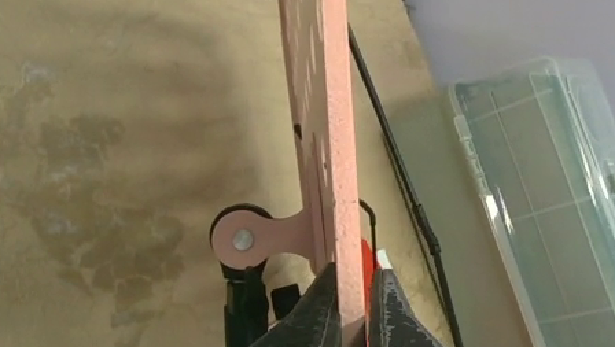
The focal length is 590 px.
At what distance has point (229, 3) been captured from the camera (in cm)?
56.6

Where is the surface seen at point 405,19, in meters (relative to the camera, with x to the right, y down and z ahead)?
(0.139, -0.215, 0.821)

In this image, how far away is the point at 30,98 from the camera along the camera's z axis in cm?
40.3

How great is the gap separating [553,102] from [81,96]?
414 millimetres

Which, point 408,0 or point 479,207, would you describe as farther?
point 408,0

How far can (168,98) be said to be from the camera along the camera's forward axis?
18.94 inches

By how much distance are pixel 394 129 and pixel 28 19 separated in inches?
14.81

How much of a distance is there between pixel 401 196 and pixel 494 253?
0.426ft

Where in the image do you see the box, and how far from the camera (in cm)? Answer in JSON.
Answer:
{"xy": [569, 231], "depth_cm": 55.7}

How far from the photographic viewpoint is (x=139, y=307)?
41.0cm

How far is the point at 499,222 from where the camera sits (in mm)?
584

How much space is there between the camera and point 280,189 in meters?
0.538

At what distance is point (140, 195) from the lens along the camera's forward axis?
437mm

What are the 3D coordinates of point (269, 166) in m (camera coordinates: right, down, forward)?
(-0.031, -0.006, 0.538)

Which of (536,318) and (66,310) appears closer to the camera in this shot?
(66,310)

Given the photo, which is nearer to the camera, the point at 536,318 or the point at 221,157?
the point at 221,157

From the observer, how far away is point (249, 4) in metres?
0.585

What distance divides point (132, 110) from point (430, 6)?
22.49 inches
